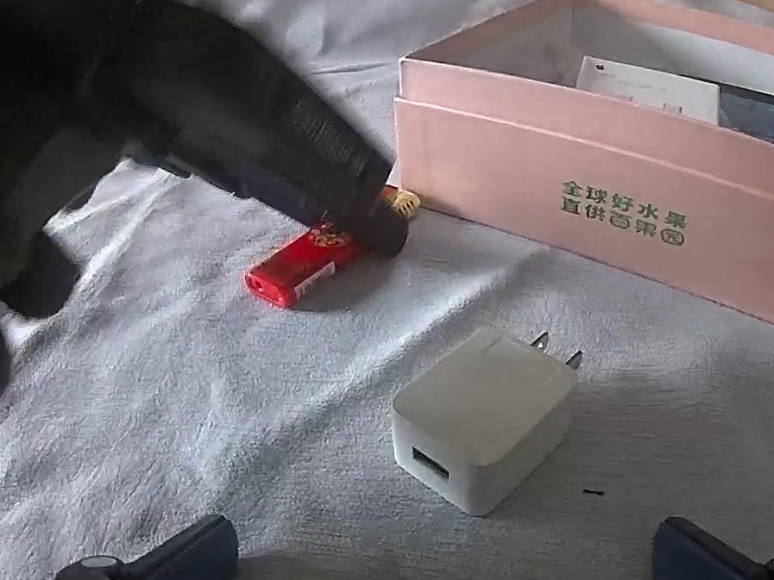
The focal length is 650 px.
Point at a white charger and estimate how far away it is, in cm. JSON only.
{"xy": [481, 423], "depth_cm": 15.9}
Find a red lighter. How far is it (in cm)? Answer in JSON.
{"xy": [299, 269], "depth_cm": 22.6}
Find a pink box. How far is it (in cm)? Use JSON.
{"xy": [650, 220], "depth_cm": 22.2}
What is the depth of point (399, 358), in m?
0.21
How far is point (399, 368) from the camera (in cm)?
20.2
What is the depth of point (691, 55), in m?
0.33
